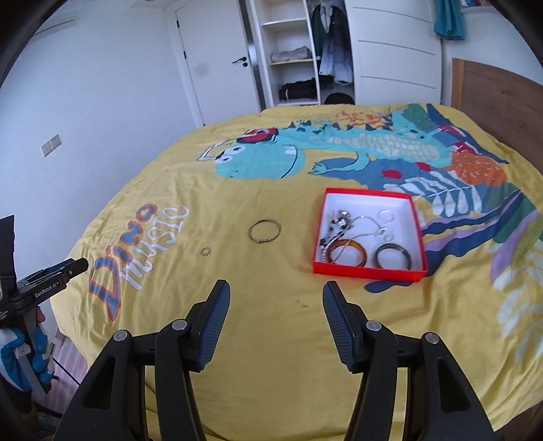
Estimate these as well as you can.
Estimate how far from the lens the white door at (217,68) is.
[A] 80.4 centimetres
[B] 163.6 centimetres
B
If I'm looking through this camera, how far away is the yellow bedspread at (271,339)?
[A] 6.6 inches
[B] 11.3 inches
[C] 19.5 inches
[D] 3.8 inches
B
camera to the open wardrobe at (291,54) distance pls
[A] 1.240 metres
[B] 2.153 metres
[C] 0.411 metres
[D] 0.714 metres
A
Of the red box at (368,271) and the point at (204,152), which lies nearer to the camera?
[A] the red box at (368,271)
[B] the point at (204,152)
A
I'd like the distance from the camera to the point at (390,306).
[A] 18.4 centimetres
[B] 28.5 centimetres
B
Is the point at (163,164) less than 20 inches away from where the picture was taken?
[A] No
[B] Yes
A
